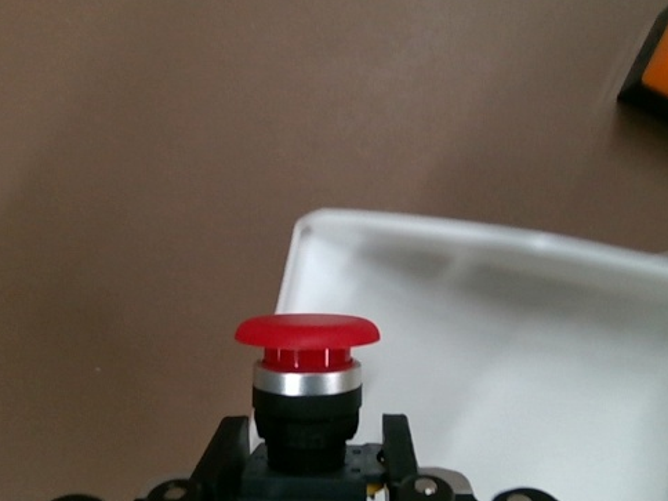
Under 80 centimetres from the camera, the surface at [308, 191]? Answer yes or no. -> Yes
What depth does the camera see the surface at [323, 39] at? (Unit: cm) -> That's 37.0 centimetres.
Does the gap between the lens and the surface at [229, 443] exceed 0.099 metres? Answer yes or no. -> Yes
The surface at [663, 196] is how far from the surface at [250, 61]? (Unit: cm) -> Around 29.8 centimetres, point to point.
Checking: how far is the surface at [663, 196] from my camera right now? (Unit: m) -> I'd estimate 0.355 metres.
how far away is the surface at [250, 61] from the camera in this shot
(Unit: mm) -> The surface at [250, 61] sits about 371 millimetres away.
